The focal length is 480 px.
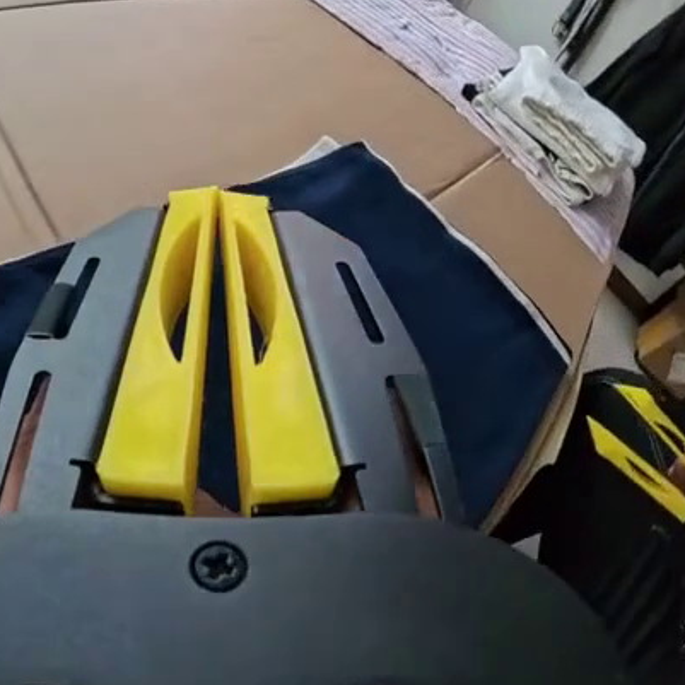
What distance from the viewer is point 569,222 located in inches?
40.88

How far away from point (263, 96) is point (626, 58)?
237.5 cm

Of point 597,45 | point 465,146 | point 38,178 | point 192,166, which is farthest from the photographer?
point 597,45

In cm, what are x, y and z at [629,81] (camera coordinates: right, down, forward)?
(160.6, -118.9, 211.5)

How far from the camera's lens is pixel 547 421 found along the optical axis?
25.77 inches

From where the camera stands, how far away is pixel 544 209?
992mm

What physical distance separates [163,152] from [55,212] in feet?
0.585

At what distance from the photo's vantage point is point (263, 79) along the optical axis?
0.745 metres

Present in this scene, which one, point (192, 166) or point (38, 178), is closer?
point (38, 178)

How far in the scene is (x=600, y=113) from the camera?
1.225 metres

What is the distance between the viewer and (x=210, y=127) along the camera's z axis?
61.5 cm

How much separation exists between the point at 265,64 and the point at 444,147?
0.388 m

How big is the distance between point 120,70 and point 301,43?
45.6 cm

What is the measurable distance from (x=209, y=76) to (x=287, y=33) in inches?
12.69

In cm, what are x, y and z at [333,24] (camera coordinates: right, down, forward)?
(1.7, -76.2, 101.2)

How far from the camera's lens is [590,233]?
108.6 centimetres

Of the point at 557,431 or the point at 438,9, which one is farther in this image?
the point at 438,9

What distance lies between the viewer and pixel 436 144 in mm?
892

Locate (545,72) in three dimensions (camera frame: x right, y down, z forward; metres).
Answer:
(0.635, -0.711, 1.213)

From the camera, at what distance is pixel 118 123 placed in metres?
0.533

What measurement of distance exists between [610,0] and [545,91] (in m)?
1.796

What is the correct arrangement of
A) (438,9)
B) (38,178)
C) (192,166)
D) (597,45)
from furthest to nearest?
1. (597,45)
2. (438,9)
3. (192,166)
4. (38,178)

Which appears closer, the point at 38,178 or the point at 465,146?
the point at 38,178
